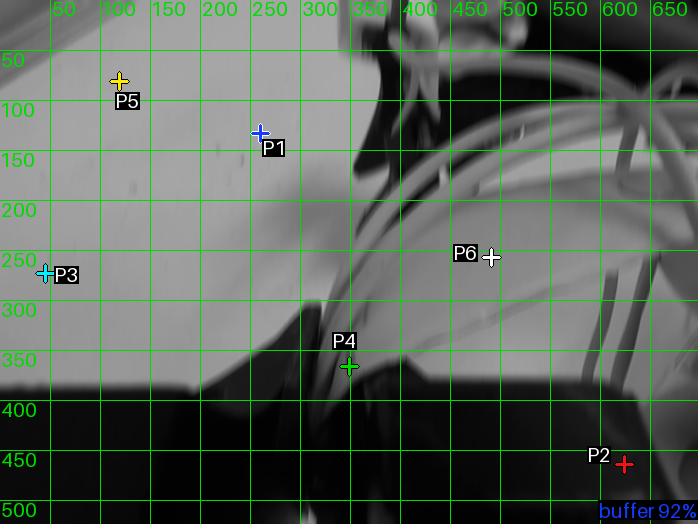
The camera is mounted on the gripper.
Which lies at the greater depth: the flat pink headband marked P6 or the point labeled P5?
point labeled P5
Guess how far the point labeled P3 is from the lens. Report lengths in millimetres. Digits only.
379
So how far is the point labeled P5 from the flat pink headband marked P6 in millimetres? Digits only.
461
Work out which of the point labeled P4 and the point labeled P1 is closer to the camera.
point labeled P4
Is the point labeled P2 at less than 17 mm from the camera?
No
